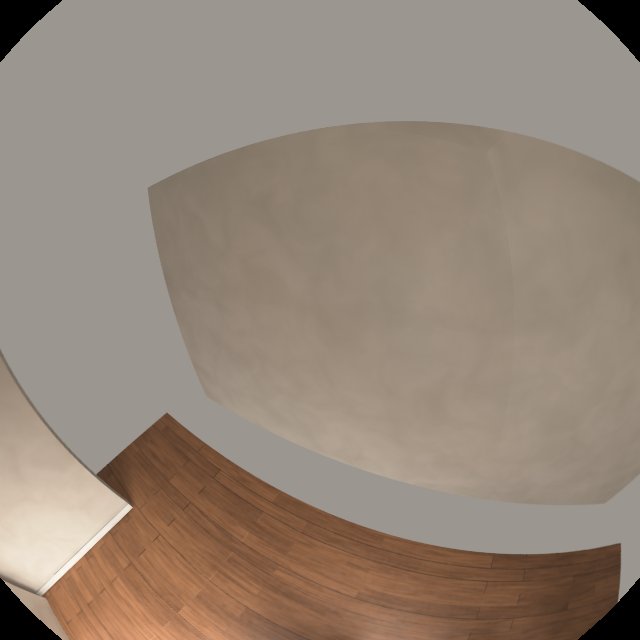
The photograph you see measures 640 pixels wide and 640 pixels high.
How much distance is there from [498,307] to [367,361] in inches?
33.62

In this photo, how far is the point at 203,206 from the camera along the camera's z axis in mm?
1595

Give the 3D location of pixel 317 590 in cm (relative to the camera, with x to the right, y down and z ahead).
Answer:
(-2.0, 215.8, 111.7)

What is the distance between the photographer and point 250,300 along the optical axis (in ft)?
5.878

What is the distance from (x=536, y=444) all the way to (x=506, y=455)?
0.850ft

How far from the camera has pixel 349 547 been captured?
1474 mm

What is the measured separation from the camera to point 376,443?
1.887 m

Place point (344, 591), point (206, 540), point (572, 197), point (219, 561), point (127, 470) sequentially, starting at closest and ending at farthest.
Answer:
point (572, 197) < point (344, 591) < point (219, 561) < point (206, 540) < point (127, 470)

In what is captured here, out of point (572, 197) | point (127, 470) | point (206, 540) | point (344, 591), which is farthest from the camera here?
point (127, 470)

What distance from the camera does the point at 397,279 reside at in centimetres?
120.8

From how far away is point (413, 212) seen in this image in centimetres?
101.6

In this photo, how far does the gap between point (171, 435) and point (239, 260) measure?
2.475 metres

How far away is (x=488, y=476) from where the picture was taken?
147.8 centimetres

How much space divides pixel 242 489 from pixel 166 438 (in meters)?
1.281

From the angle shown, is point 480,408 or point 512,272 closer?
point 512,272

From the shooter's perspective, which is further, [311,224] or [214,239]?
[214,239]

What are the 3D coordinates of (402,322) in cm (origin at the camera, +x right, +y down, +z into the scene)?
(45.1, 1.4, 130.2)

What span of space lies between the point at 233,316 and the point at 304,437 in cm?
142.5

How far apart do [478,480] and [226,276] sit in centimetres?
277.3

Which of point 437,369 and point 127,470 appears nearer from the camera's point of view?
point 437,369

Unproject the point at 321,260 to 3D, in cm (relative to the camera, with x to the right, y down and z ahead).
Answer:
(0.8, -33.5, 136.5)

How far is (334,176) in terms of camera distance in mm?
1101

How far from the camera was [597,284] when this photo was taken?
0.647 meters
